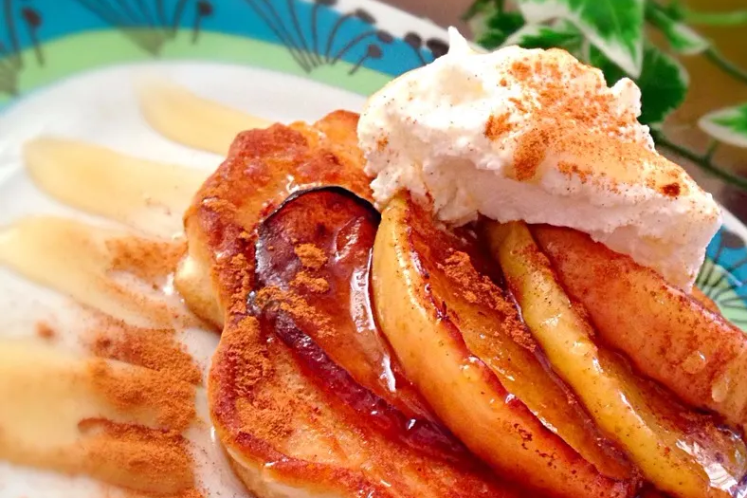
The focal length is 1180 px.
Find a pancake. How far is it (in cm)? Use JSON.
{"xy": [413, 463], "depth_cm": 19.4}
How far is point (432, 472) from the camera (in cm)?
19.4
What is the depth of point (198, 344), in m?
0.22
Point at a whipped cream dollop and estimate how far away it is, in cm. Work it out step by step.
Location: (537, 154)
Opposite edges: (372, 97), (719, 219)
Span in pixels = √((719 - 372)² + (219 - 97)²) = 368 px
Actual span ≈ 6.2 cm
Distance from the camera = focal length × actual span / span in pixels = 1180 × 6.2 / 368 = 19.9 cm
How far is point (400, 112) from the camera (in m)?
0.20
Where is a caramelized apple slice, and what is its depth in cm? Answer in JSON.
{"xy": [485, 366], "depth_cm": 18.8}
